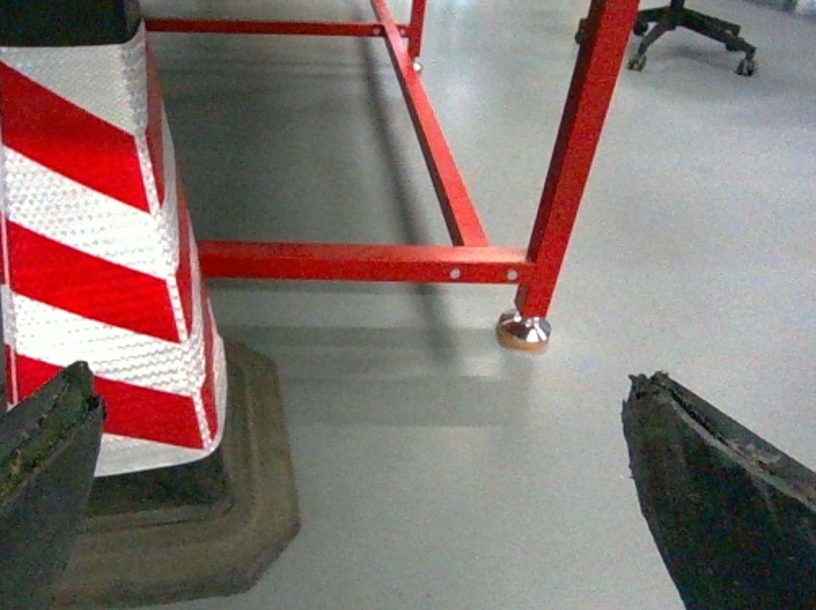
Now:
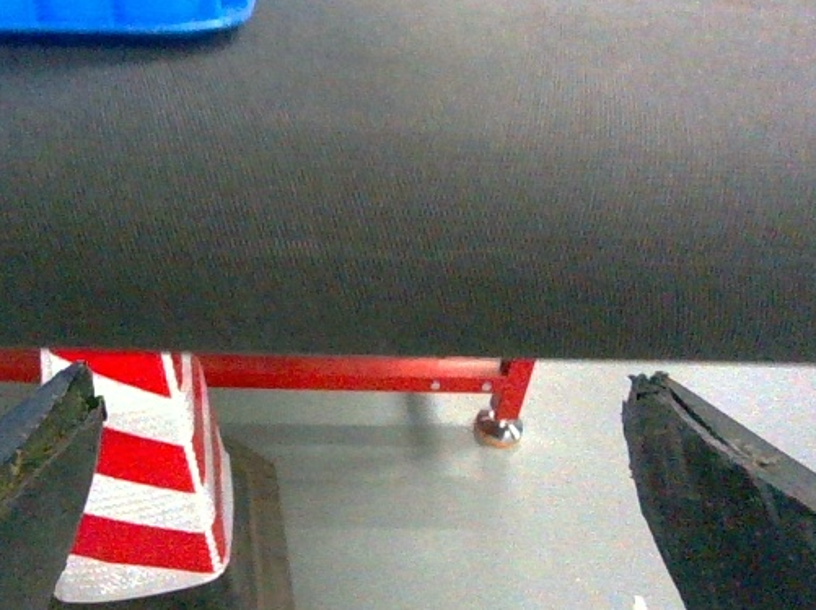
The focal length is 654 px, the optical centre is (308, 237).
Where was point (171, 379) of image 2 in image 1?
[151, 191]
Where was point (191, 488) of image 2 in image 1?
[175, 337]
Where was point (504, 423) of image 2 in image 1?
[530, 322]
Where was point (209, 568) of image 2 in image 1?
[198, 443]
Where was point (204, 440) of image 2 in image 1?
[192, 292]
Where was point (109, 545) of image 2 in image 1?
hidden
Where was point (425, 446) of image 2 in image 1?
[442, 347]
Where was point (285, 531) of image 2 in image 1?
[286, 426]
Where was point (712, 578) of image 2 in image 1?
on the gripper
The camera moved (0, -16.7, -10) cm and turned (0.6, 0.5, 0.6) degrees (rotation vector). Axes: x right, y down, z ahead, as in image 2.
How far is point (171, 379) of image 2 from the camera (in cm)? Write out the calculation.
In image 1: (151, 191)
Lens distortion: small
With the camera's turn undone = (151, 191) rotated by (-0.6, -0.5, -0.6) degrees = (145, 199)
Disparity in y = 199 - 379 = -180 px
Pixels from centre = 199 - 237 = -38 px
Depth = (focal length × move down - pixels from centre × move ahead) / disparity = (654 × (-16.7) - (-38) × (-10)) / (-180) = (-10921.8 - 380) / (-180) = -11301.8 / (-180) = 62.8 cm
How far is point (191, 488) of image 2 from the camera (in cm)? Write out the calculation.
In image 1: (175, 337)
Lens distortion: small
With the camera's turn undone = (175, 337) rotated by (-0.6, -0.5, -0.6) degrees = (170, 346)
Disparity in y = 346 - 488 = -142 px
Pixels from centre = 346 - 237 = 109 px
Depth = (focal length × move down - pixels from centre × move ahead) / disparity = (654 × (-16.7) - 109 × (-10)) / (-142) = (-10921.8 - (-1090)) / (-142) = -9831.8 / (-142) = 69.2 cm
